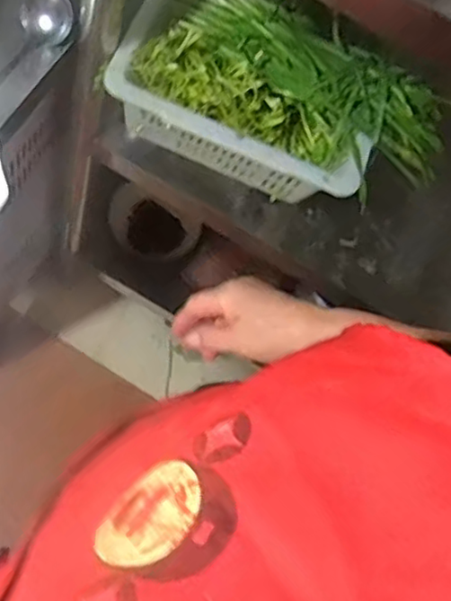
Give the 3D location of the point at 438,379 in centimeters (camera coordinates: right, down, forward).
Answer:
(8.1, 2.9, 26.2)

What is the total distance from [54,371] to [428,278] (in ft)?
2.672

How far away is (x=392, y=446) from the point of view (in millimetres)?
247

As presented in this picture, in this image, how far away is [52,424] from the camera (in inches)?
55.06

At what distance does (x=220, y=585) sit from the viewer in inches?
9.17

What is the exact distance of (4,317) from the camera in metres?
1.317

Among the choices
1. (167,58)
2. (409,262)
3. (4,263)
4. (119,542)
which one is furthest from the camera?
(4,263)

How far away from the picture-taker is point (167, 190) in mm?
892

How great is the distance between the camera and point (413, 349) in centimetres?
27.7

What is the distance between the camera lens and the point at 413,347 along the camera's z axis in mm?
279

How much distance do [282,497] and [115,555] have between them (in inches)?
2.74

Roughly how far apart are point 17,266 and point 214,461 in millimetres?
1117

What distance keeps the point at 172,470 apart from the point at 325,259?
25.34 inches

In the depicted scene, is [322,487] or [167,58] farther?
[167,58]

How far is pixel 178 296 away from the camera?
130.0 centimetres

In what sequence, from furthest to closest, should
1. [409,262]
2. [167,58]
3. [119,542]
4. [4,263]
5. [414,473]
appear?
[4,263] → [409,262] → [167,58] → [119,542] → [414,473]

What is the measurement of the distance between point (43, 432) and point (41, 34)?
0.946 m

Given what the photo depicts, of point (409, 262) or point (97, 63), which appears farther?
point (409, 262)

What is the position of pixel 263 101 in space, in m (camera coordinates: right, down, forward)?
(0.044, -0.238, 0.748)

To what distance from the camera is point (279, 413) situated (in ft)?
0.896

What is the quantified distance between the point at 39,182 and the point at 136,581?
111.0 centimetres

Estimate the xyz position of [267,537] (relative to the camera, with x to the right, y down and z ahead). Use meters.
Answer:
(0.013, 0.082, 0.238)

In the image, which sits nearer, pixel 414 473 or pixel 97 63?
pixel 414 473
